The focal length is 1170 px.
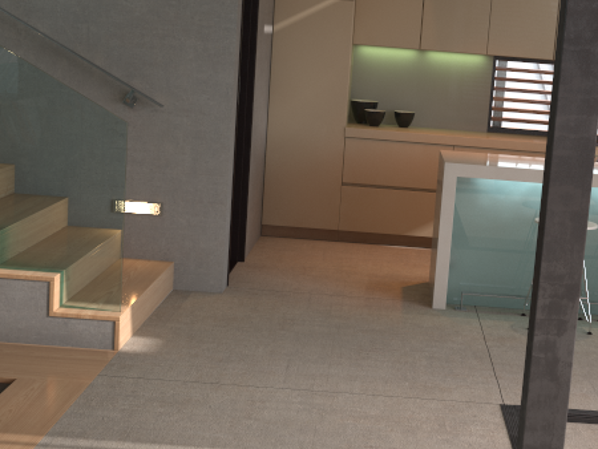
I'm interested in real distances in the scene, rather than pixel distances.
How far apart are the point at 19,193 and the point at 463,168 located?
259 centimetres

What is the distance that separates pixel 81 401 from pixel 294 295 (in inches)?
94.6

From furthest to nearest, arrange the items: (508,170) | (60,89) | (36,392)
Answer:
(508,170), (60,89), (36,392)

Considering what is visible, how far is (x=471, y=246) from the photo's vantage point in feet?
23.7

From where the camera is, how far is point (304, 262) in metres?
8.32

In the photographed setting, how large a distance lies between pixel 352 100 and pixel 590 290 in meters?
2.98

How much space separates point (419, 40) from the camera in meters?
9.11

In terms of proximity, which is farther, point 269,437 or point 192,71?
point 192,71

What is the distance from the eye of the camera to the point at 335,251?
8.79 m

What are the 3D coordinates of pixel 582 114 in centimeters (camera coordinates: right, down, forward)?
(78, -30, 320)

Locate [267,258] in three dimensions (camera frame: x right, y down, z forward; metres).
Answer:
(-0.22, 0.24, 8.38)

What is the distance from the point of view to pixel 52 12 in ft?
23.1

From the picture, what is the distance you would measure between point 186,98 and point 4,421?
279 cm

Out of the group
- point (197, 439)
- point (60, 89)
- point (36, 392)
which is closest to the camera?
point (197, 439)

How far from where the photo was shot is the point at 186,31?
6.98 meters

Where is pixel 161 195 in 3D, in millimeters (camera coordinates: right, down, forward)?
(-817, -171, 7154)

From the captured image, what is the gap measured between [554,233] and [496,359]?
2.91 metres

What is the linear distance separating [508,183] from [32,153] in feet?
9.46

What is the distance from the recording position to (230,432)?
4.76m

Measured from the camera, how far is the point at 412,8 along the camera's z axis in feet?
29.8

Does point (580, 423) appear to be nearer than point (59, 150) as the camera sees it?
Yes

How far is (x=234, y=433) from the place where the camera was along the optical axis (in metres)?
4.75
